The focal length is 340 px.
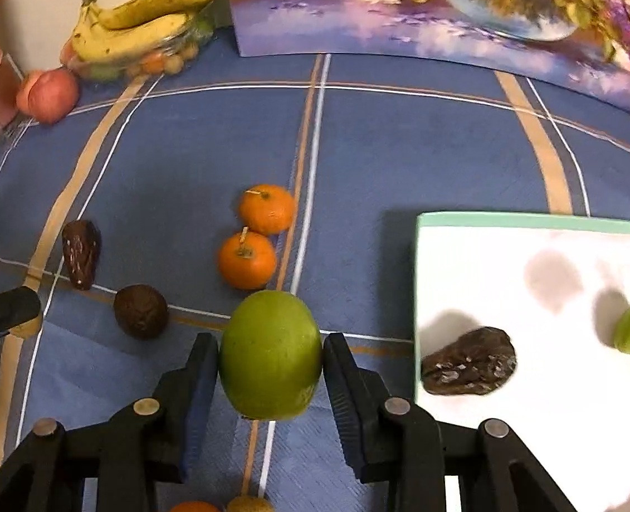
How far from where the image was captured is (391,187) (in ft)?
0.782

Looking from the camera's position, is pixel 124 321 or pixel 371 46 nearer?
pixel 124 321

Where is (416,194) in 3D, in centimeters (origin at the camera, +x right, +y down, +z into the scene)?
(7.3, -4.3, 23.5)

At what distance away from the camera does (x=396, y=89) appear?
0.945ft

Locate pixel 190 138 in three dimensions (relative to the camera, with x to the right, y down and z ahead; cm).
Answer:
(-10.9, -10.6, 27.7)

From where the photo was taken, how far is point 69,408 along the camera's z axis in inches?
7.02

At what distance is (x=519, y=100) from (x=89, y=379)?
450 mm

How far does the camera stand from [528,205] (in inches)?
8.74

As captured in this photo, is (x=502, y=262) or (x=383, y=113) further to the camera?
(x=383, y=113)

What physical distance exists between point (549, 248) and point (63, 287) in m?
0.376

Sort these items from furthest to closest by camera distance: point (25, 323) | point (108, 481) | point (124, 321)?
point (124, 321), point (25, 323), point (108, 481)

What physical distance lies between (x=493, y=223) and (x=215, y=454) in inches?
8.69

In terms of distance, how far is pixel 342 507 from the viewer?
0.499 feet

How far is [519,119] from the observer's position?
263 millimetres

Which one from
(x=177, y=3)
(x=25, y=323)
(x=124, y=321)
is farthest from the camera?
(x=177, y=3)

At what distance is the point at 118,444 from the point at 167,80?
0.390m

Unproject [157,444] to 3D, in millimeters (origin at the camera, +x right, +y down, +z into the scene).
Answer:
(-35, 44, 64)

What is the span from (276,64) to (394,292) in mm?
267

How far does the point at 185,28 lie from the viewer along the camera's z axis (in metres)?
0.300

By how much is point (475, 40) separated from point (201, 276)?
0.356 meters

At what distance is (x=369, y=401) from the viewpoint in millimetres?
83

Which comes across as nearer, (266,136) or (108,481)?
(108,481)

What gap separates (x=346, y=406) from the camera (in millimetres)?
87
